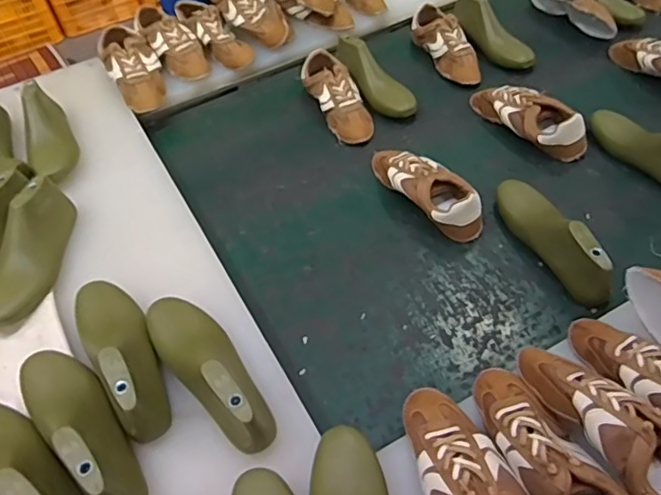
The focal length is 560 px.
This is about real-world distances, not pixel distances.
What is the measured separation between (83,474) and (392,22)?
113.3 centimetres

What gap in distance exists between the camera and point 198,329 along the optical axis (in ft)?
2.383

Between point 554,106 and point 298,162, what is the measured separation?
18.64 inches

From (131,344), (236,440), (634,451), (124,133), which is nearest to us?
(634,451)

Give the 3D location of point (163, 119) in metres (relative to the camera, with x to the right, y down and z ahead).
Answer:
(-0.349, -0.267, 1.190)

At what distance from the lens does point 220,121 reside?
116.7 centimetres

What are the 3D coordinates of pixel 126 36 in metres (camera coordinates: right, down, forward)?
(-0.422, -0.437, 1.188)

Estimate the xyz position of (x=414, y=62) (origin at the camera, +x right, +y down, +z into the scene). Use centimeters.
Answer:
(18.6, -40.9, 125.0)

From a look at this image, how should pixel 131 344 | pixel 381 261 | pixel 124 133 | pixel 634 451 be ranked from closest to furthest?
pixel 634 451
pixel 131 344
pixel 381 261
pixel 124 133

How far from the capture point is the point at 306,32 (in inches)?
48.99

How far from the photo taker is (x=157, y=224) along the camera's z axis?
35.89 inches

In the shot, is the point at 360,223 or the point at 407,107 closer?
the point at 360,223

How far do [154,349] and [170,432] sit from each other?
0.112 m

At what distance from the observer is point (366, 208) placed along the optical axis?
0.961m

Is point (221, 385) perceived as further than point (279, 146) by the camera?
No

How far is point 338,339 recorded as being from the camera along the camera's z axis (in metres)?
0.801

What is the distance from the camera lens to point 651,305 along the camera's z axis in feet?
2.272

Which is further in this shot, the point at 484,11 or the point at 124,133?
the point at 484,11

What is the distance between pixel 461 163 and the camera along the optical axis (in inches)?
40.59

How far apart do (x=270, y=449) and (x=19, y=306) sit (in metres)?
0.436

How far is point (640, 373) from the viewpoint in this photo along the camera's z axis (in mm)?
616

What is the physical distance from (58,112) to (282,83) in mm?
449

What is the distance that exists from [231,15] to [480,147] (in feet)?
2.018
